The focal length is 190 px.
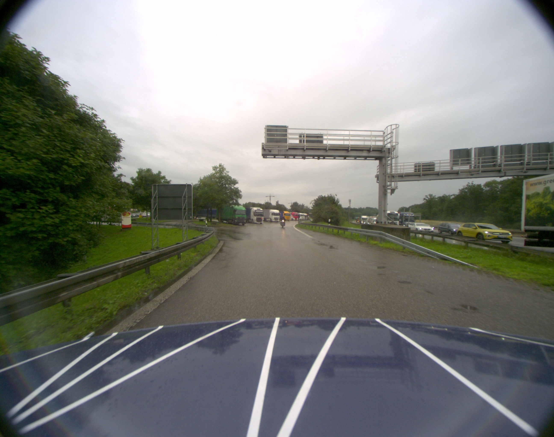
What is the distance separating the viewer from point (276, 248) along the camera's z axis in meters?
10.8

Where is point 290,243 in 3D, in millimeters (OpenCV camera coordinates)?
(791, 1454, 12249)

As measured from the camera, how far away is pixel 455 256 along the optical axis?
298 inches

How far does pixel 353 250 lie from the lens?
31.3 ft

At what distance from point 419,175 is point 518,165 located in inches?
326

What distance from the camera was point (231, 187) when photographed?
3459 cm

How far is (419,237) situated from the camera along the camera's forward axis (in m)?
17.2

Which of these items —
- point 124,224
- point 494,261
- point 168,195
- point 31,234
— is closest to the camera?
point 31,234

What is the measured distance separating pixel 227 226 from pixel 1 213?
28.6 metres

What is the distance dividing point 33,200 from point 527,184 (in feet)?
66.8

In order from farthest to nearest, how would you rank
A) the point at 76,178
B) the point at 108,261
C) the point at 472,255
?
the point at 108,261 > the point at 472,255 > the point at 76,178

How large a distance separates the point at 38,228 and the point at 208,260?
4.87 meters

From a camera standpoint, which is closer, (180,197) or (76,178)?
(76,178)

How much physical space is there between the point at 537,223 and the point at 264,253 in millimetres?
14419

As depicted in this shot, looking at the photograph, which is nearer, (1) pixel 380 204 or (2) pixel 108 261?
(1) pixel 380 204

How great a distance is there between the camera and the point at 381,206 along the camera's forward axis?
13.5 m

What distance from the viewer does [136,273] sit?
4151 millimetres

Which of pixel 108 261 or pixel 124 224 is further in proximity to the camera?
pixel 124 224

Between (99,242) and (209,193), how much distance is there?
2714 cm

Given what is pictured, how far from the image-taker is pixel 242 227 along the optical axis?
3351 cm

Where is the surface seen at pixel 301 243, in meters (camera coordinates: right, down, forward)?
(1.45, 1.43, 12.12)

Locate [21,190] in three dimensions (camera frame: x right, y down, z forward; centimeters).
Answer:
(-506, -60, 383)

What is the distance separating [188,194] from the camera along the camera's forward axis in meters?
12.1
